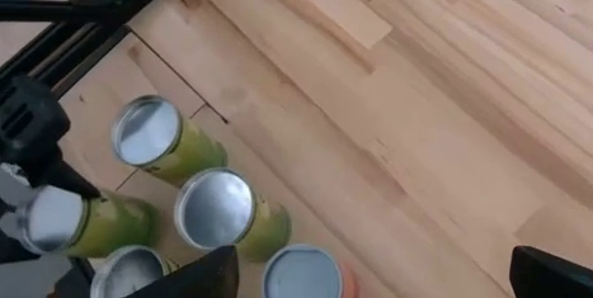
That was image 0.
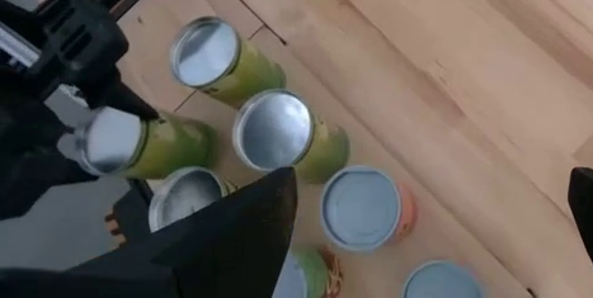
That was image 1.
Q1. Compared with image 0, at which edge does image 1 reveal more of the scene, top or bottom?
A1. Bottom.

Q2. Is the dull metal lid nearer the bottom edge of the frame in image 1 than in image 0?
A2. No.

